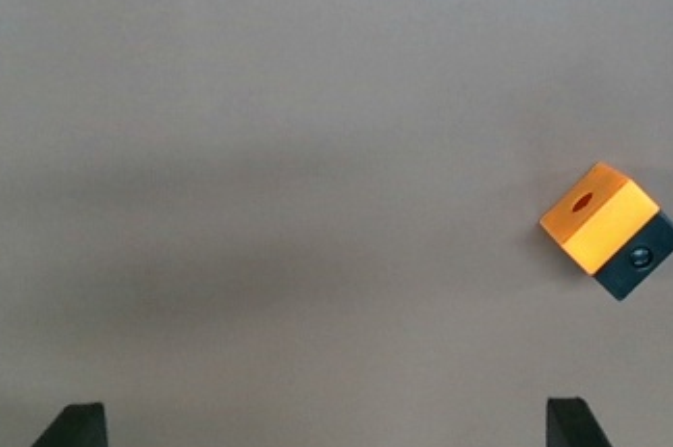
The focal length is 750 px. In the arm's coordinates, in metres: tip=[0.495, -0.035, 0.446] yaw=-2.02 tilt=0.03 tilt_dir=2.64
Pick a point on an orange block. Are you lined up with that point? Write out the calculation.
Orange block: at (608, 230)
Where the gripper would land: (358, 134)
Offset right in the picture ≈ 0.183 m
Offset up in the picture ≈ -0.065 m
Picture right, in the arm's axes = (cos(yaw), sin(yaw)) = (cos(-2.02), sin(-2.02)) = (-0.434, -0.901)
Picture up, in the arm's axes = (-sin(yaw), cos(yaw)) = (0.901, -0.434)
Move = offset right · picture right + offset up · picture up = 0.183 · (-0.434, -0.901) + (-0.065) · (0.901, -0.434) = (-0.138, -0.137) m
Target = tip + move = (0.495, -0.035) + (-0.138, -0.137) = (0.357, -0.172) m
Length of the move = √((-0.138)² + (-0.137)²) = 0.194 m
Lined up (within 0.02 m)? 0.194 ≥ 0.02, so no
